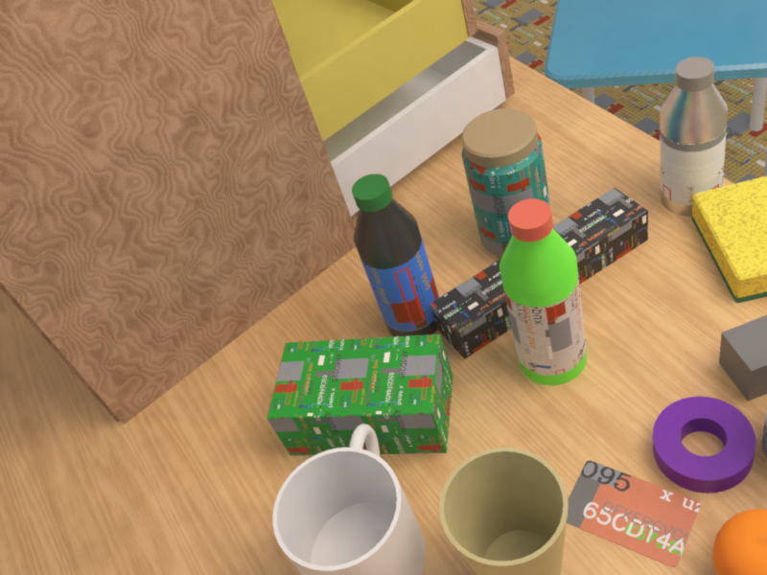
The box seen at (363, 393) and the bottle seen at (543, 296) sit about 160mm from each other.
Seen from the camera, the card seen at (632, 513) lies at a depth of 605mm.
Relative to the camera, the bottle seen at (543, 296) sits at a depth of 610mm.
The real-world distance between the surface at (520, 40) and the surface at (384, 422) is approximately 2025mm.
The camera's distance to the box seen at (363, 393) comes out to 659mm.
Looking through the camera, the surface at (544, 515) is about 583mm away.
